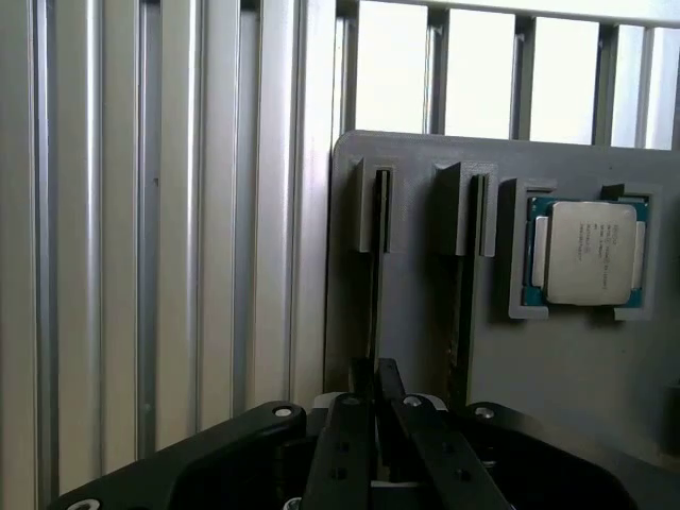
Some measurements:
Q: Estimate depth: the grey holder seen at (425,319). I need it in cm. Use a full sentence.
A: The estimated depth of the grey holder seen at (425,319) from the camera is 18.0 cm.
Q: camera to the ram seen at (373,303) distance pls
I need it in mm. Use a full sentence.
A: Seen from the camera, the ram seen at (373,303) lies at a depth of 170 mm.
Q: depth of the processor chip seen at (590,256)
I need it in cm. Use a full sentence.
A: The camera sees the processor chip seen at (590,256) at a depth of 16.9 cm.
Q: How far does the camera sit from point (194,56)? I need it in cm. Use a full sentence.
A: Looking through the camera, point (194,56) is about 17.2 cm away.
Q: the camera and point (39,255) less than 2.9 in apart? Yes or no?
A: No.
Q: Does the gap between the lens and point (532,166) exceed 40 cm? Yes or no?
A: No.
